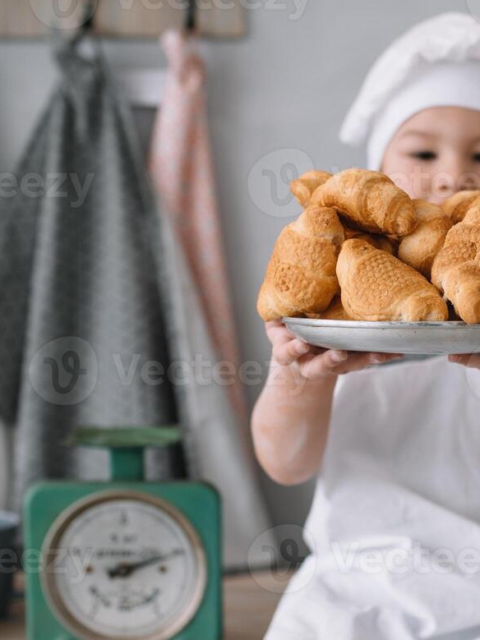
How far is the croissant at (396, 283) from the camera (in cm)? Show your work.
Endpoints: (341, 303), (446, 304)
Actual size ≈ 7.3 cm
Size in the image = √((446 − 341)² + (304 − 303)²) = 105 px
Focal length ≈ 910 px
Depth = focal length × actual size ÷ size in the image = 910 × 7.3 ÷ 105 = 63.3 cm
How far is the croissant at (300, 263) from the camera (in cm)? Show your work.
Endpoints: (309, 207), (297, 316)
Actual size ≈ 8.1 cm
Size in the image = √((309 − 297)² + (316 − 207)²) = 110 px
Depth = focal length × actual size ÷ size in the image = 910 × 8.1 ÷ 110 = 67.0 cm
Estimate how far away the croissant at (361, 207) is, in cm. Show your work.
Endpoints: (320, 183), (415, 224)
Actual size ≈ 7.8 cm
Size in the image = √((415 − 320)² + (224 − 183)²) = 103 px
Depth = focal length × actual size ÷ size in the image = 910 × 7.8 ÷ 103 = 68.9 cm
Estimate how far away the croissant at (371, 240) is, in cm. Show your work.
Endpoints: (344, 230), (395, 247)
Actual size ≈ 4.2 cm
Size in the image = √((395 − 344)² + (247 − 230)²) = 54 px
Depth = focal length × actual size ÷ size in the image = 910 × 4.2 ÷ 54 = 70.8 cm
